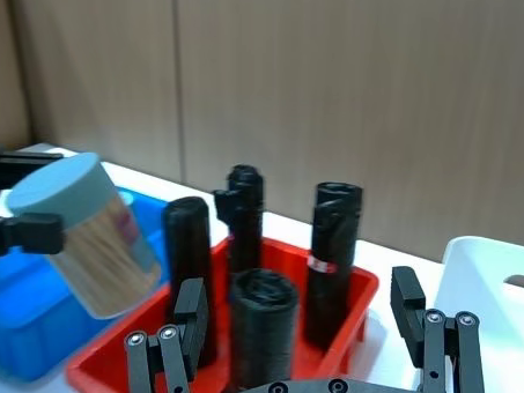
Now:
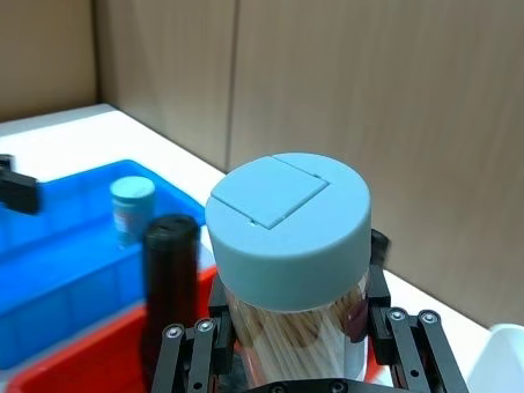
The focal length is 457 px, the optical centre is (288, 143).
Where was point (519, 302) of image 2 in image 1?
[460, 235]
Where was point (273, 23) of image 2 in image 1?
[215, 39]
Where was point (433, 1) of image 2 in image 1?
[354, 2]
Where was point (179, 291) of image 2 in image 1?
[200, 262]
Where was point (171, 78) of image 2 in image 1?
[115, 105]
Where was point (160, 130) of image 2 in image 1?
[107, 158]
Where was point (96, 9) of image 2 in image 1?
[22, 51]
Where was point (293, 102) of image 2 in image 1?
[242, 106]
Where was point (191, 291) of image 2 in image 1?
[208, 262]
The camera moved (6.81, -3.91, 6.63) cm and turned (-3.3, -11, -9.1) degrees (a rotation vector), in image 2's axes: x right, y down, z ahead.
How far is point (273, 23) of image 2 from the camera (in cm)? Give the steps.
In image 1: (215, 39)
Lens distortion: small
Without the rotation = (215, 39) rotated by (3.3, 11, 9.1) degrees = (322, 9)
Disparity in x = 322 - 273 = 49 px
Pixels from centre = 322 - 288 = 34 px
Depth = (focal length * move right - pixels from centre * move ahead) / disparity = (457 * 6.81 - 34 * 6.63) / 49 = (3112.17 - 225.42) / 49 = 2886.75 / 49 = 58.9 cm
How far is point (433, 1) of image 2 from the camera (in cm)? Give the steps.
In image 1: (354, 2)
Lens distortion: small
Without the rotation = (354, 2) rotated by (3.3, 11, 9.1) degrees = (475, -15)
Disparity in x = 475 - 433 = 42 px
Pixels from centre = 475 - 288 = 187 px
Depth = (focal length * move right - pixels from centre * move ahead) / disparity = (457 * 6.81 - 187 * 6.63) / 42 = (3112.17 - 1239.81) / 42 = 1872.36 / 42 = 44.6 cm
